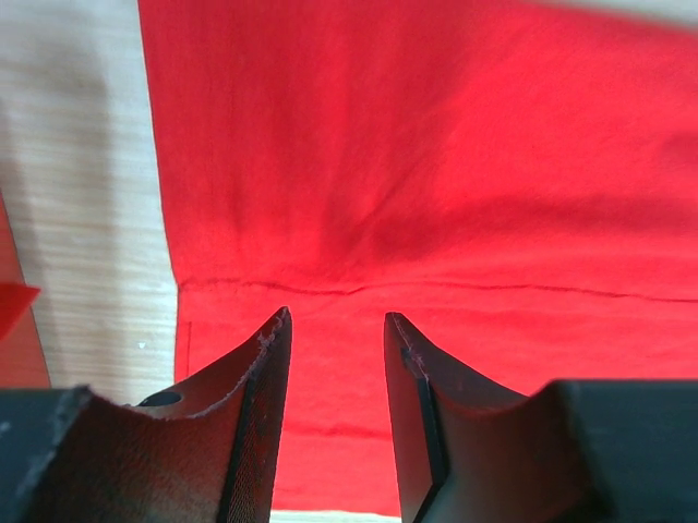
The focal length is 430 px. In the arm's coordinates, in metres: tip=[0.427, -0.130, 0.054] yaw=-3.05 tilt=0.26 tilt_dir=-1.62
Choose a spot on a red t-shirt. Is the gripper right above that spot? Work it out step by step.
Red t-shirt: at (436, 163)
Where the gripper would land: (337, 256)
Offset right in the picture: about 0.035 m
Offset up in the picture: about 0.041 m
Picture right, in the arm's axes = (cos(yaw), sin(yaw)) = (cos(-3.05), sin(-3.05)) = (-0.996, -0.091)
Picture up, in the arm's axes = (-sin(yaw), cos(yaw)) = (0.091, -0.996)
Move = offset right * picture right + offset up * picture up = 0.035 * (-0.996, -0.091) + 0.041 * (0.091, -0.996) = (-0.031, -0.044) m
Target = tip + move = (0.427, -0.130) + (-0.031, -0.044) = (0.396, -0.174) m
Length of the move = sqrt((-0.031)^2 + (-0.044)^2) = 0.054 m
Lined up (within 0.02 m)? 0.054 >= 0.02, so no
